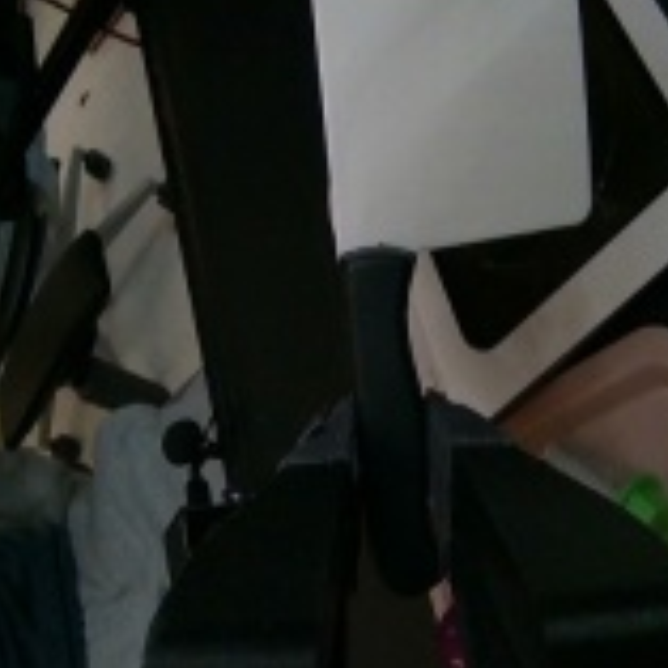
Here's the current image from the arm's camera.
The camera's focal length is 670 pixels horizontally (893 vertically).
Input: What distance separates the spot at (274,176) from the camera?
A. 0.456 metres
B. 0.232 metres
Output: A
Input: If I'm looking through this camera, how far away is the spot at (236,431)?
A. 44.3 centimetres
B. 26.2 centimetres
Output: A
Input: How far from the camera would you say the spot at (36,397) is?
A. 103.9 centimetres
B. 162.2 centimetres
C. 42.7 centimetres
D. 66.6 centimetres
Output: D
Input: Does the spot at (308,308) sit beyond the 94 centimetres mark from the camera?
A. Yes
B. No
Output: B
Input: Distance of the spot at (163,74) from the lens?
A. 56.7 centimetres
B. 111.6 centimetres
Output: A
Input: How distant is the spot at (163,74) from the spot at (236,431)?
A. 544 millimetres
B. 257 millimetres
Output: B
